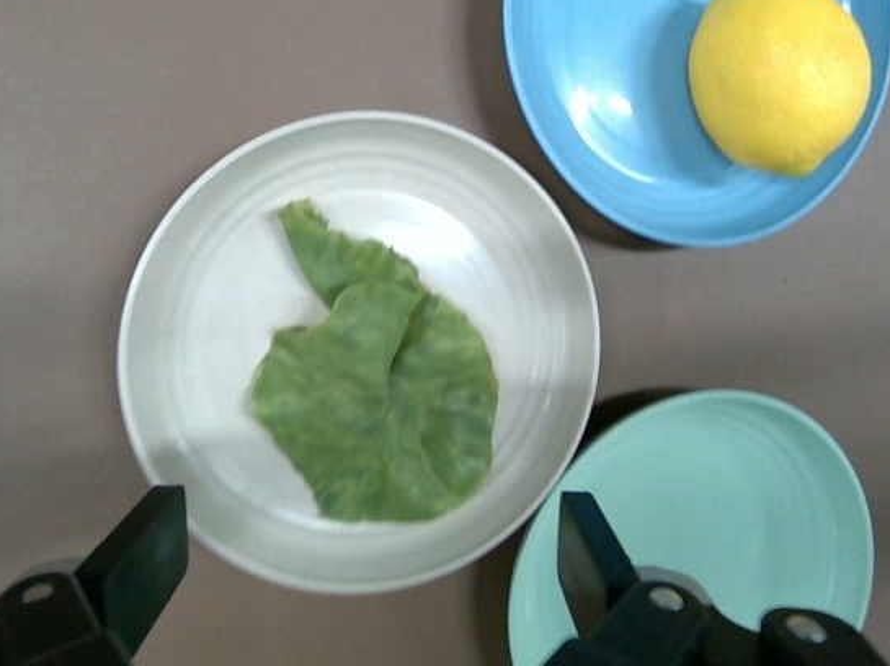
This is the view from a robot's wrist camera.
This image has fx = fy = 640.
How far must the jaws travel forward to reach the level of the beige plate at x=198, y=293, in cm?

About 8.8 cm.

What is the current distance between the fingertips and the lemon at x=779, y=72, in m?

About 0.231 m.

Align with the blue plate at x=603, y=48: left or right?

Right.

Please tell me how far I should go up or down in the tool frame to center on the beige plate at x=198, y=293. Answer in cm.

Up: 5.0 cm.

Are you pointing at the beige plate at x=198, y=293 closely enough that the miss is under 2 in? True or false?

False.

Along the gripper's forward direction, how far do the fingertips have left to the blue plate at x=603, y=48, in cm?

About 13.9 cm.

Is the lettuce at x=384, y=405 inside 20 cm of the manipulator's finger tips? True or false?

True.

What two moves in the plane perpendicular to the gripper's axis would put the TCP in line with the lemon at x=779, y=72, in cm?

Right: 15.7 cm, up: 13.8 cm.

